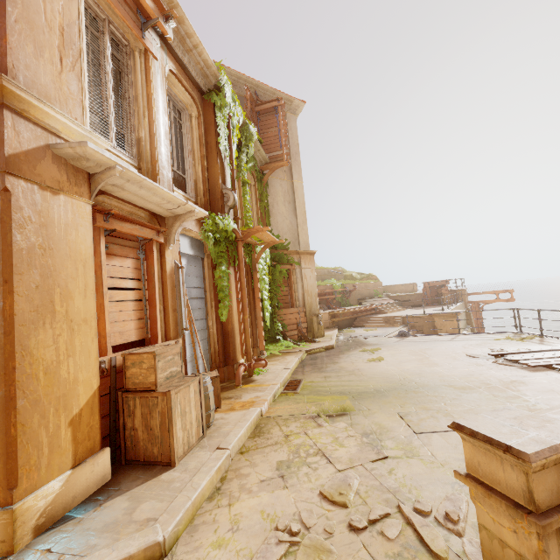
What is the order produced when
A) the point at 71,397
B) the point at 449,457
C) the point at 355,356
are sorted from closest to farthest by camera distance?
the point at 71,397 → the point at 449,457 → the point at 355,356

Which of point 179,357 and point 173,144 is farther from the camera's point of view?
point 173,144

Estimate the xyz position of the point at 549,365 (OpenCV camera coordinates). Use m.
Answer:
(6.44, 2.04, 6.68)

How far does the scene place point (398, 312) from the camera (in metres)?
20.8

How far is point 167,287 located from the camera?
5.73m

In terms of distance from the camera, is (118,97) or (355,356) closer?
(118,97)

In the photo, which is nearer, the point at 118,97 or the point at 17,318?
the point at 17,318

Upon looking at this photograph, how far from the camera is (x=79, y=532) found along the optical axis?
8.96 feet

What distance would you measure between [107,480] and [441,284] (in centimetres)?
2720

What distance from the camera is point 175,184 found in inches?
289

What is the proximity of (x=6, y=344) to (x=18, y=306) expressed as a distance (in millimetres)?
373

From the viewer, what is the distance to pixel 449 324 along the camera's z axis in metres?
15.9

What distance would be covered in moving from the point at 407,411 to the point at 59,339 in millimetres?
5478

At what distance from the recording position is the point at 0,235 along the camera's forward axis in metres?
2.79

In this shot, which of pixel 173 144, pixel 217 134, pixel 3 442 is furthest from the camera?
pixel 217 134

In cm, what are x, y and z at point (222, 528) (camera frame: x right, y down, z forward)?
(-57, 250, 281)

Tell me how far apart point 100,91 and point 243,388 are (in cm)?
685

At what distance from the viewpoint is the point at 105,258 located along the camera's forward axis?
14.1ft

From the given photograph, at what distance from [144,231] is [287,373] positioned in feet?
17.1

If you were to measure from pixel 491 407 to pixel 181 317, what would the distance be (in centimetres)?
609

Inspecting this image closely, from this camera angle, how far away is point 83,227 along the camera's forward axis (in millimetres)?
3656

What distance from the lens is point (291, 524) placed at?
107 inches

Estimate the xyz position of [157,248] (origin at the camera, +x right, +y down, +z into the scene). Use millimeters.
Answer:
(-2495, -653, 5723)
